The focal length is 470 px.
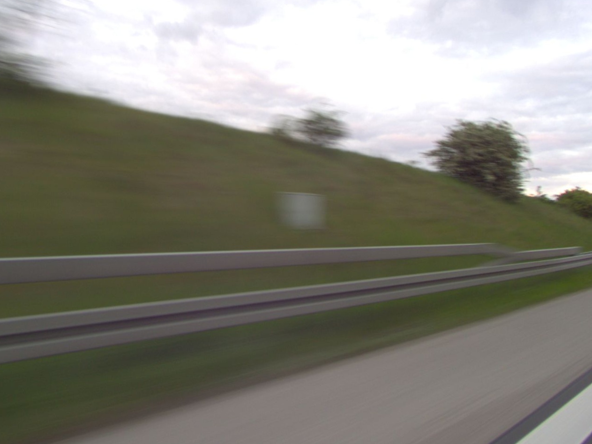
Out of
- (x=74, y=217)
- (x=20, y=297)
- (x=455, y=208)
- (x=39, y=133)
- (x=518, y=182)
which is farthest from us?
(x=518, y=182)

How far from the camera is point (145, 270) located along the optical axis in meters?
4.16

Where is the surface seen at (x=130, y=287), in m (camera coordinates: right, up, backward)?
(-2.58, -0.98, -7.01)

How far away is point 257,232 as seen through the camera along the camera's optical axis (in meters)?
11.1

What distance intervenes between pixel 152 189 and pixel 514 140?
30172 mm

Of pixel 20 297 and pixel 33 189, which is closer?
pixel 20 297

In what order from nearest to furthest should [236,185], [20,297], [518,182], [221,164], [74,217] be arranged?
[20,297]
[74,217]
[236,185]
[221,164]
[518,182]

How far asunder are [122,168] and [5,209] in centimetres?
389

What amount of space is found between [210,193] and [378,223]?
21.1ft

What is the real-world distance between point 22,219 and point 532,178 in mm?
35210

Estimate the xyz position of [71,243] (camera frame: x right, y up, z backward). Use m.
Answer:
(-3.77, -0.35, -7.44)

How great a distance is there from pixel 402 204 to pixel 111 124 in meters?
11.7

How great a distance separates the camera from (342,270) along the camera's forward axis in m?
10.8

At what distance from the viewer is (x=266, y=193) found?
44.0 ft

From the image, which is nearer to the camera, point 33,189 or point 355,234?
point 33,189

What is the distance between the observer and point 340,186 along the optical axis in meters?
18.6

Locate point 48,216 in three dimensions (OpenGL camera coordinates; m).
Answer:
(-4.40, 0.09, -7.86)

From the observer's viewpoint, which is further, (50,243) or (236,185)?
(236,185)

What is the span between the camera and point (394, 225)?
16251 mm

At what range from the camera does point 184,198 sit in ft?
37.0

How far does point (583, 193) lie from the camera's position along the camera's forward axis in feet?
162

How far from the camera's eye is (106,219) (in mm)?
8536

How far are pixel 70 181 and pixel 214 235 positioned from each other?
3305 millimetres
